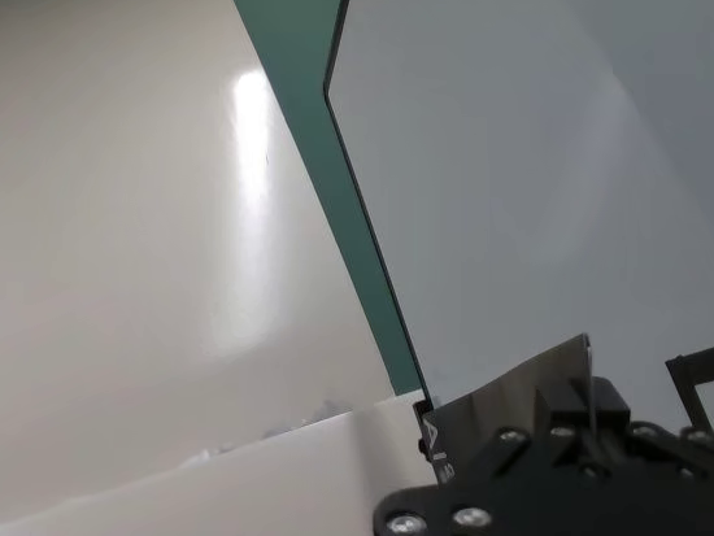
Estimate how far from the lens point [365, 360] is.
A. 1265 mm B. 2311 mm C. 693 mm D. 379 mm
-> A.
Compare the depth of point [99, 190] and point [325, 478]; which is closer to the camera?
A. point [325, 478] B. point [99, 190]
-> A.
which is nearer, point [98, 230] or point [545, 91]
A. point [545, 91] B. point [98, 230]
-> A.
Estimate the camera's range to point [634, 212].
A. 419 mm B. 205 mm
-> A.
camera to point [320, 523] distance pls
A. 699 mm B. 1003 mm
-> B.
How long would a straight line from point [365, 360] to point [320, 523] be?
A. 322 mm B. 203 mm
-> A.
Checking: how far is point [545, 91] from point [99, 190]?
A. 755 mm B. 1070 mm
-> B.
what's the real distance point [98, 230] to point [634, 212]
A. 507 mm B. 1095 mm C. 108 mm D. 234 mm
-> B.
